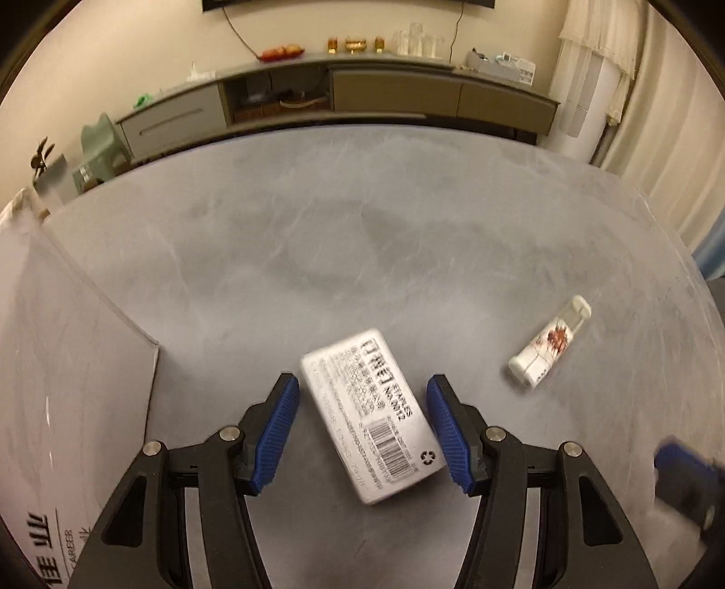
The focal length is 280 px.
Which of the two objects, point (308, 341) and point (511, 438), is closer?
point (511, 438)

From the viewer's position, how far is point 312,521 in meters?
0.093

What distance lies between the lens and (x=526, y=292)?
0.157 m

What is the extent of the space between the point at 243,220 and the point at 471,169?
0.710 feet

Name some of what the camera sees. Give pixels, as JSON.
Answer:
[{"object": "container", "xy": [68, 363]}]

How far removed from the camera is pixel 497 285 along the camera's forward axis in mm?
160

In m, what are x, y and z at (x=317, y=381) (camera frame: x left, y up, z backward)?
(0.019, -0.031, -0.113)

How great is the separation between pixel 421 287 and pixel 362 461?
3.94 inches

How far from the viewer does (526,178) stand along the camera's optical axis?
9.41 inches

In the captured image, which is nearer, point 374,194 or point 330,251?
point 330,251

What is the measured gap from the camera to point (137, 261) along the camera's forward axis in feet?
0.565

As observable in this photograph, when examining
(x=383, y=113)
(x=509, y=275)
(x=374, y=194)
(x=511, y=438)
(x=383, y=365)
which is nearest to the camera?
(x=511, y=438)

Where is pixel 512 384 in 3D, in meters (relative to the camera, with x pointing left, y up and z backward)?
(-0.078, -0.041, -0.126)

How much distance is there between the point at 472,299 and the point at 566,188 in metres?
0.237

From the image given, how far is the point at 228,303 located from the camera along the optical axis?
0.496 ft

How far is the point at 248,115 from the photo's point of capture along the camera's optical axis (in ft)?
3.285

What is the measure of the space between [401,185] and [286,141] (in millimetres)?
154

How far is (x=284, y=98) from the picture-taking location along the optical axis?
1.026m
